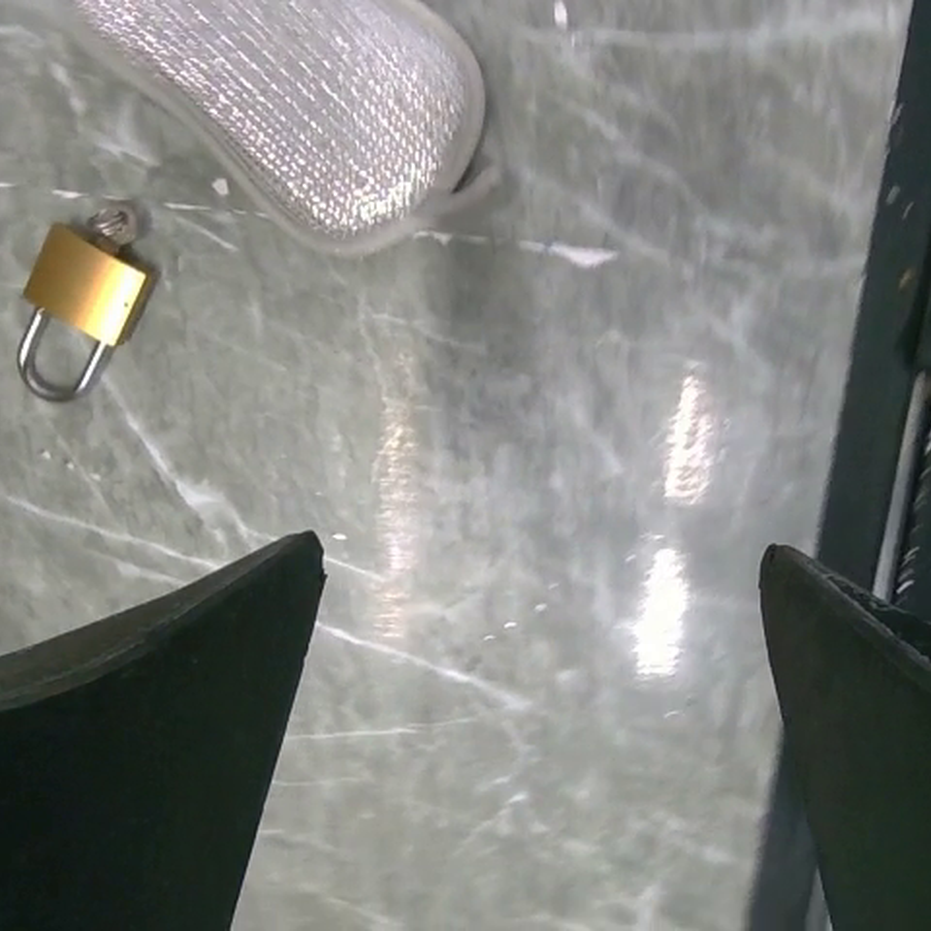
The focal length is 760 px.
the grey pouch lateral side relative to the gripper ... Left.
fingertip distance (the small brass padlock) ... 9.1 inches.
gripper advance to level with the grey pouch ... 7.4 inches.
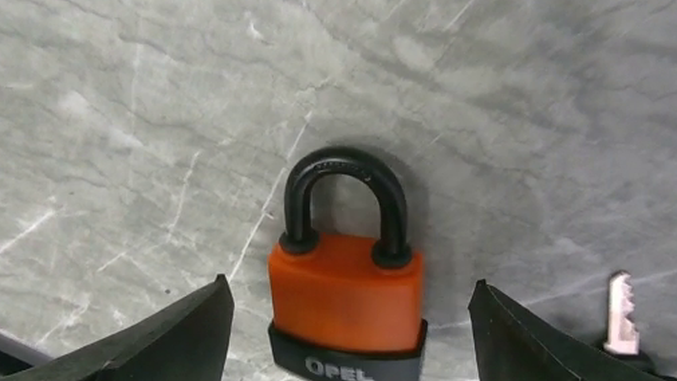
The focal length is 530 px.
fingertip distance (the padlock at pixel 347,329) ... 0.4 inches.
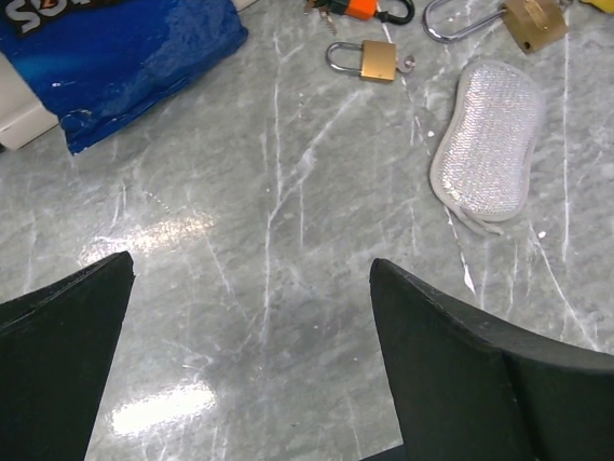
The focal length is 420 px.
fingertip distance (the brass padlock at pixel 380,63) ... 12.1 inches.
